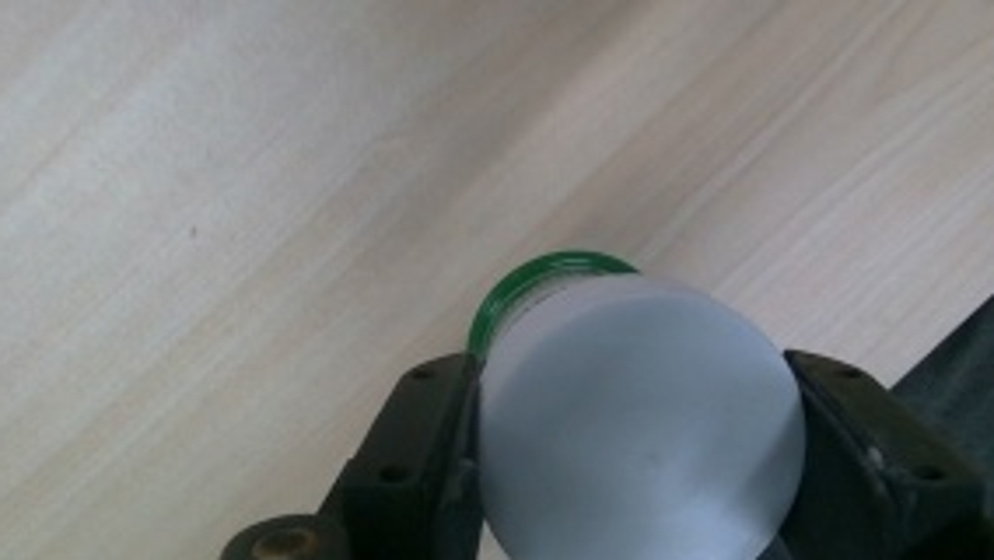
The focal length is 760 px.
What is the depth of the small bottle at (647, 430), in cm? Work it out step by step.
Actual size ≈ 3.7 cm
Endpoints: (481, 430), (803, 430)
Size in pixels = 803 - 481 = 322 px
Depth = focal length · actual size / size in pixels = 760 · 3.7 / 322 = 8.7 cm
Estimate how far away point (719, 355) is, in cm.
8.3
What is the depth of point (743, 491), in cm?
8.5
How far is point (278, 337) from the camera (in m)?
0.185
